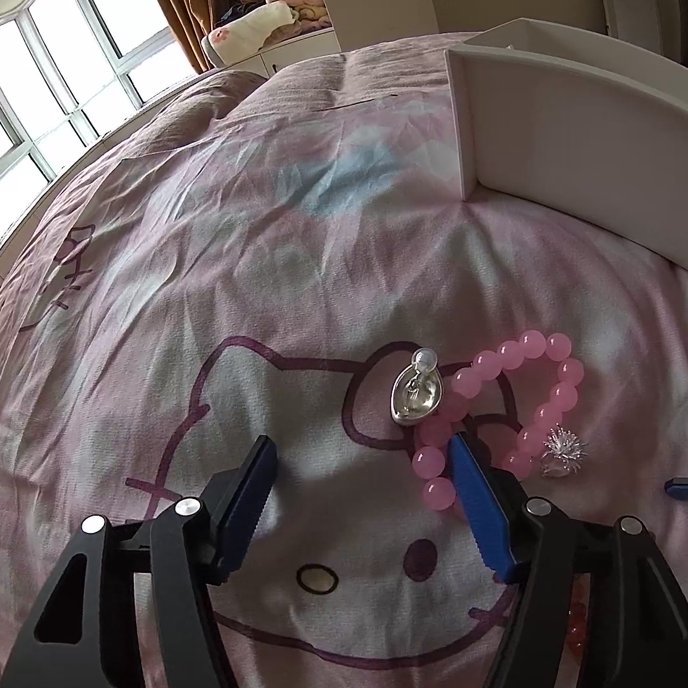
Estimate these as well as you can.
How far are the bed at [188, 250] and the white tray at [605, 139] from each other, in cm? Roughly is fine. 24 cm
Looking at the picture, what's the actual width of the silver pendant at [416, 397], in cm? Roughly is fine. 2 cm
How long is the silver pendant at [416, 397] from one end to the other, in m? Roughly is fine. 0.03 m
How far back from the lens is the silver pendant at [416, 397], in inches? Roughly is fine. 5 in
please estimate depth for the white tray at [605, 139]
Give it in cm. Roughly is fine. 11 cm
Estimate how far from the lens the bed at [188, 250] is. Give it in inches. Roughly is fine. 7 in
